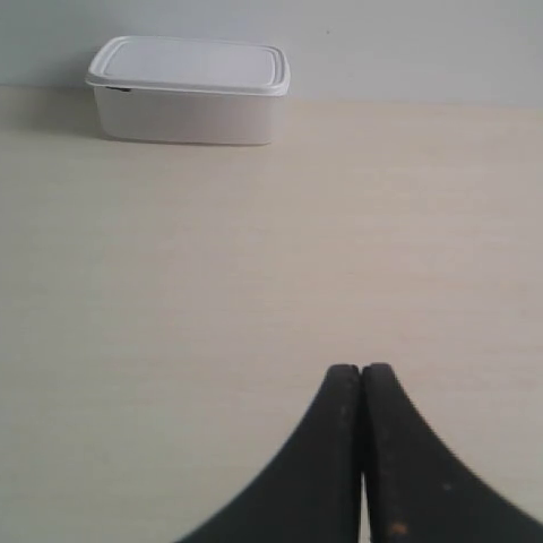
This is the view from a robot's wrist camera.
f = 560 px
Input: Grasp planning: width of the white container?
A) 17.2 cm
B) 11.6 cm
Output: A)
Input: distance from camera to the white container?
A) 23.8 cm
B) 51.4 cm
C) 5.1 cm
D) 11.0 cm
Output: B)
